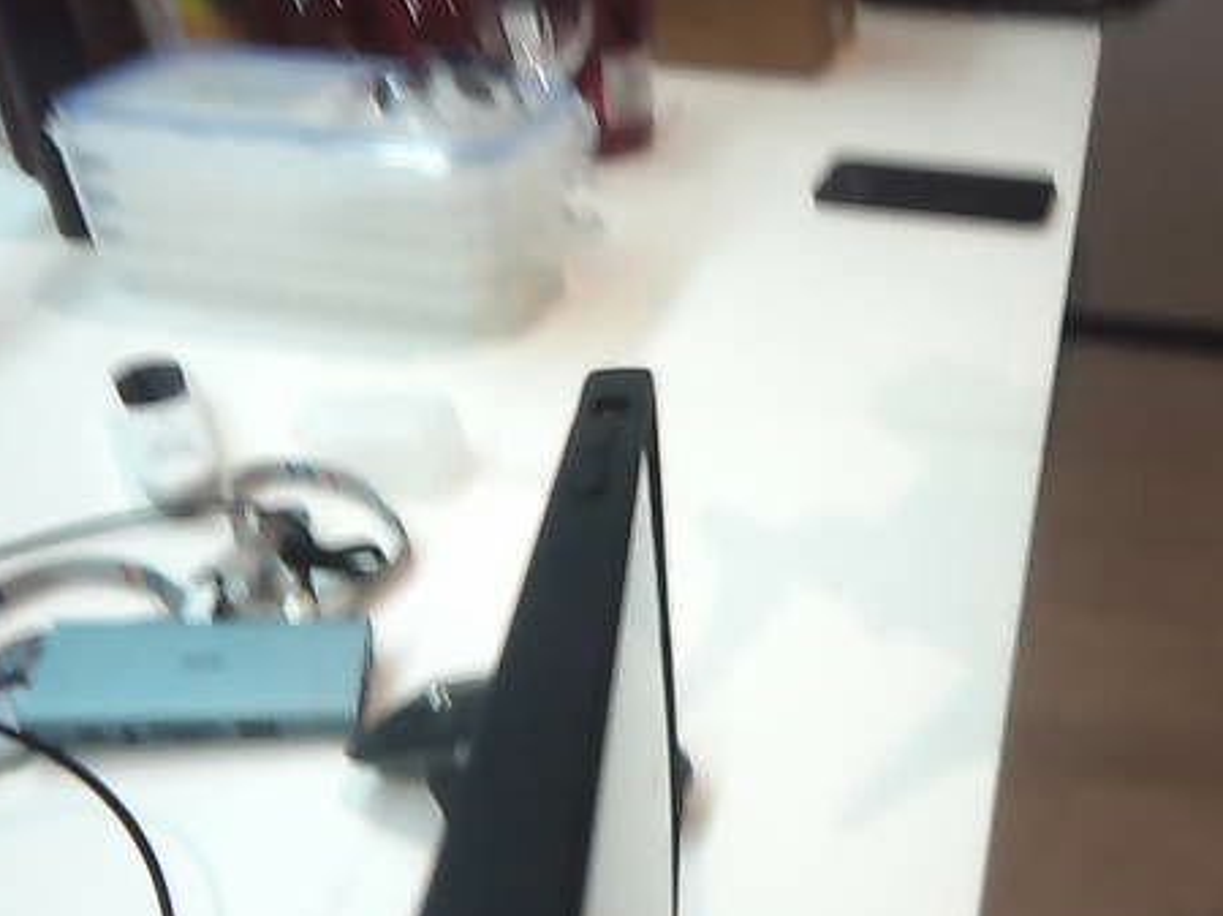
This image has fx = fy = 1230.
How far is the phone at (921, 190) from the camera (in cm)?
87.0
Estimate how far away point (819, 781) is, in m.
0.456
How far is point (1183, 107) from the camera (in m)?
1.981
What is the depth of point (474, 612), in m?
0.533
